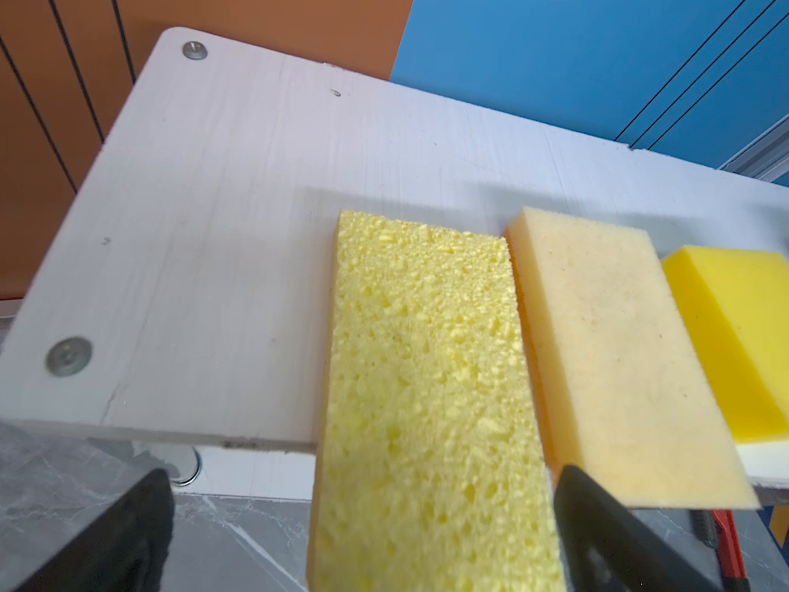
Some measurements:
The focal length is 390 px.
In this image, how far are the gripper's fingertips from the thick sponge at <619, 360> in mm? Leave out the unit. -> 124
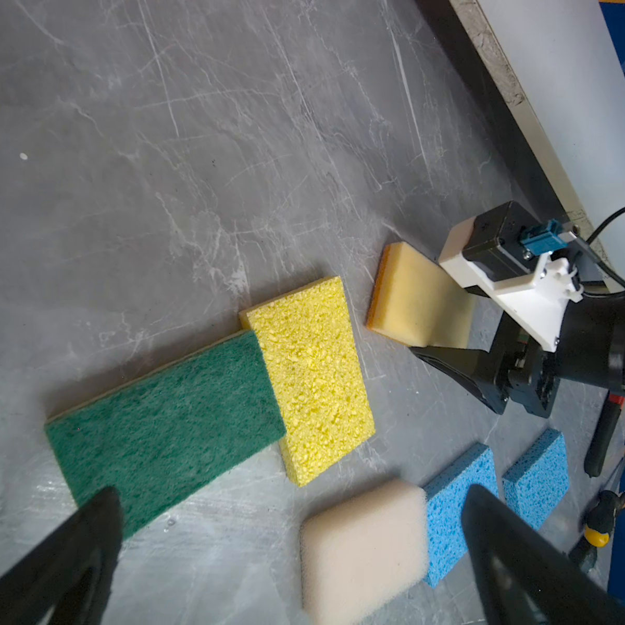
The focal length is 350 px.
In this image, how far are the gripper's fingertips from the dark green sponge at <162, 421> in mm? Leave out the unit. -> 115
